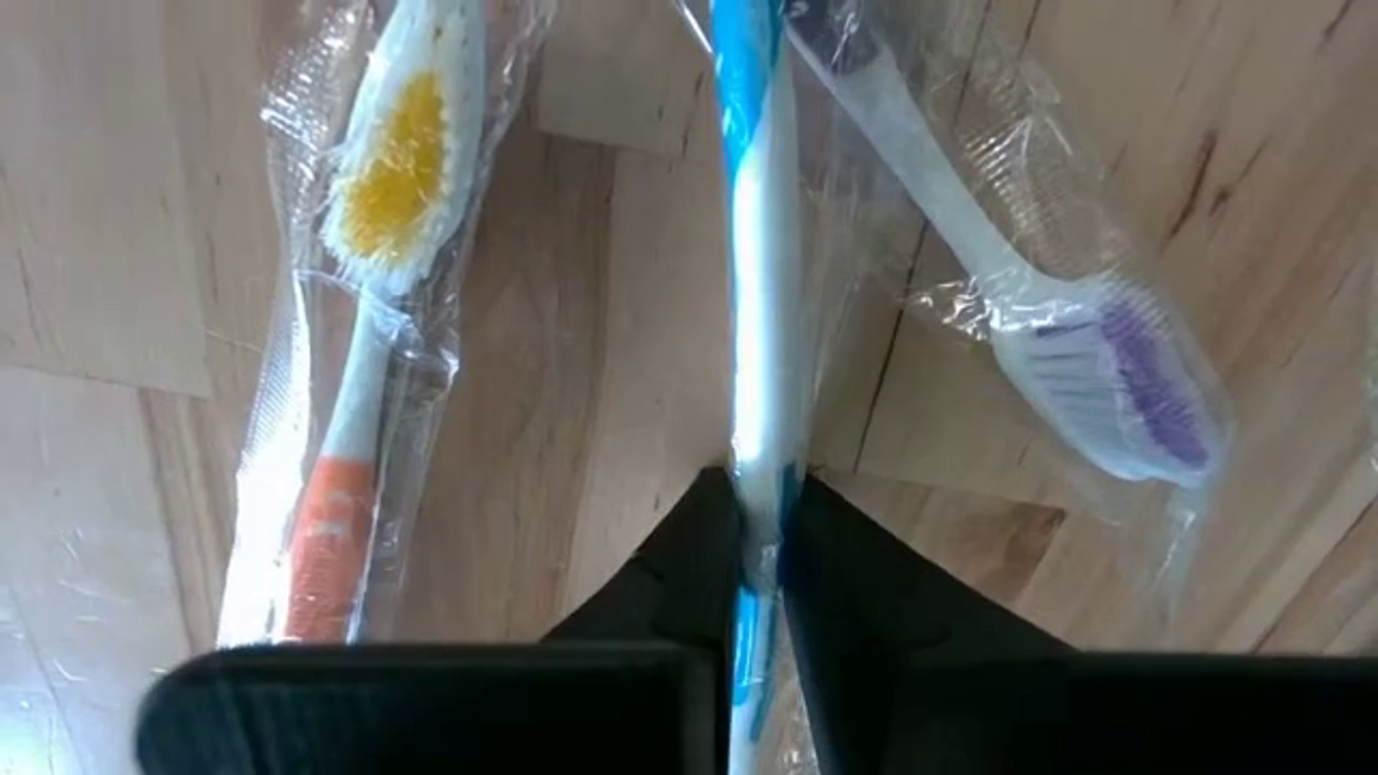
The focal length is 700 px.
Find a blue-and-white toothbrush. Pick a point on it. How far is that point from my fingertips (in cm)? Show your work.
Where the fingertips would meet: pixel (758, 515), depth ≈ 11.0 cm
Blue-and-white toothbrush: pixel (771, 384), depth ≈ 9.3 cm
Forward = object depth - fingertip depth = 9.3 - 11.0 = -1.7 cm
Right of the fingertips ≈ 0.0 cm
Down from the fingertips ≈ -2.0 cm
Distance = √(forward² + right² + down²) = √((-1.7)² + 0.0² + (-2.0)²) = 2.6 cm
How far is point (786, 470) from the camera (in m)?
0.098
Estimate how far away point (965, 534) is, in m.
0.107
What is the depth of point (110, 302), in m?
0.092
